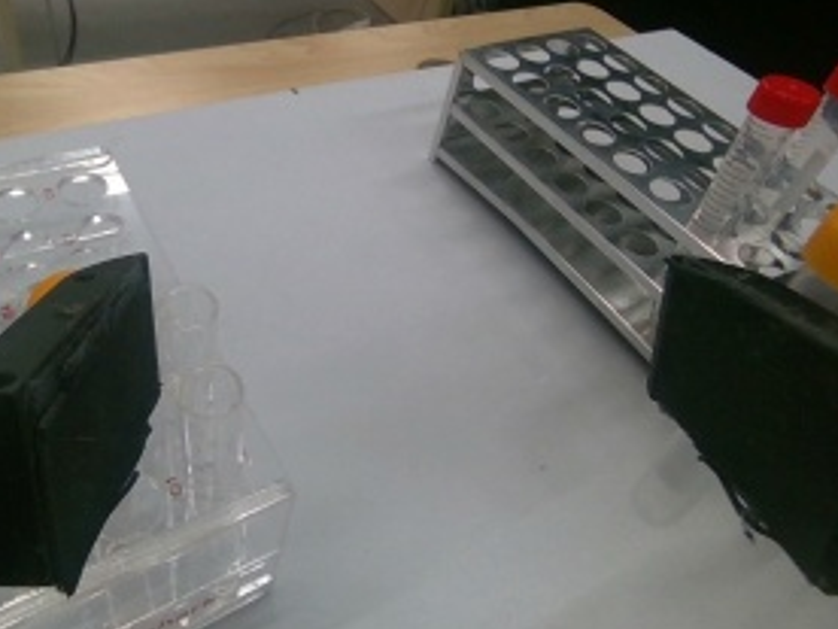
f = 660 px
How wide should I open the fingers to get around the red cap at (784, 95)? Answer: 2.0 cm
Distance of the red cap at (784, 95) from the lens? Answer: 23.1 cm, roughly.
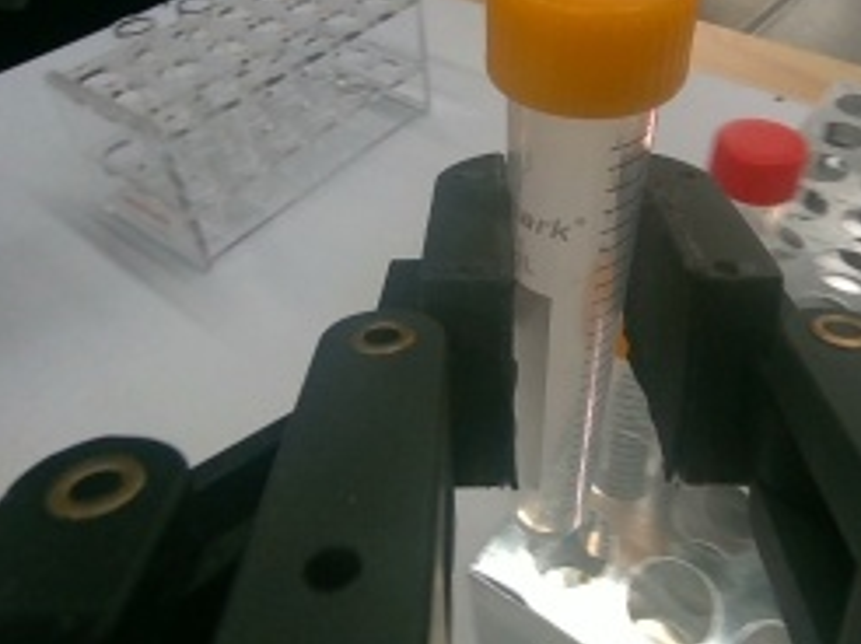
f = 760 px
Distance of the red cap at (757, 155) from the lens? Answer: 16.4 cm, roughly.
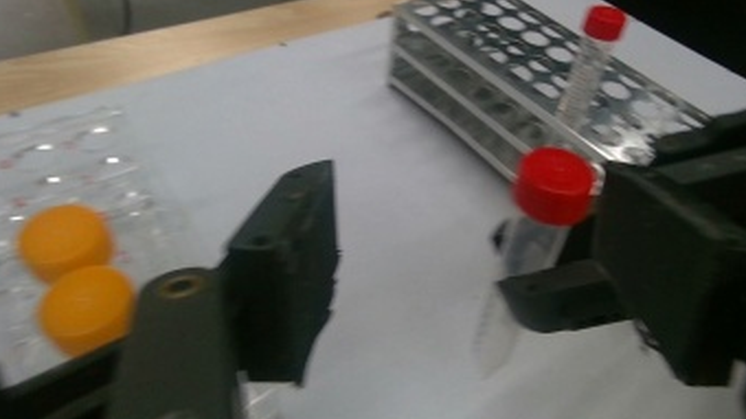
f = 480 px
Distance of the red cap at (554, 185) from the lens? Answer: 12.5 cm, roughly.
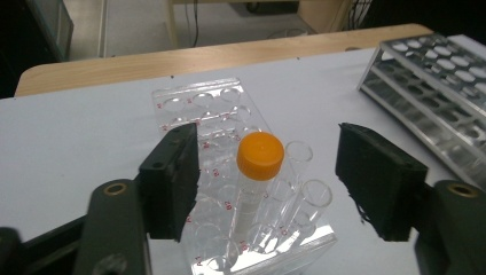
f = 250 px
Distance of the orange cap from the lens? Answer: 11.1 cm, roughly.
